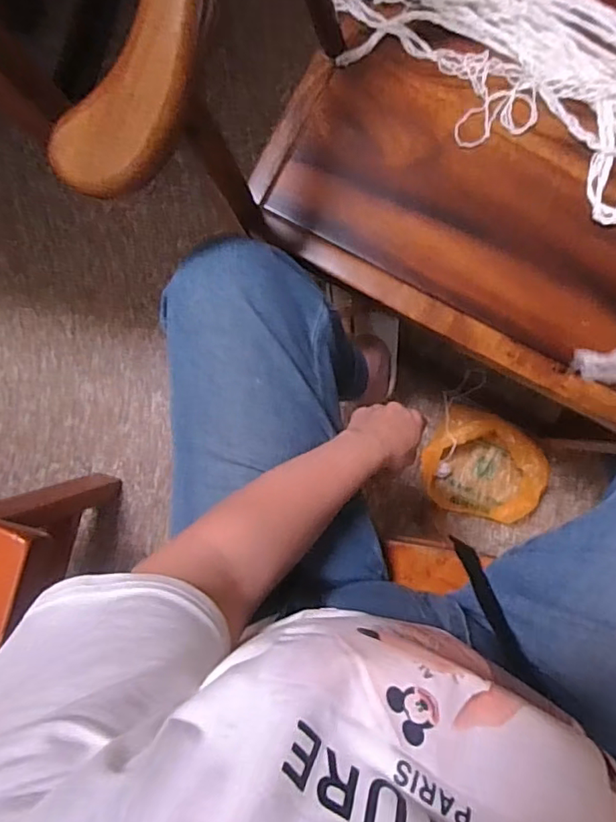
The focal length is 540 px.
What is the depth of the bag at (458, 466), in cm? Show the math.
Edges: (423, 446), (547, 488)
Real size: about 21.5 cm
Size in pixels = sqrt((547 - 423)^2 + (488 - 446)^2) = 131 px
Depth = focal length * real size / size in pixels = 540 * 21.5 / 131 = 88.6 cm
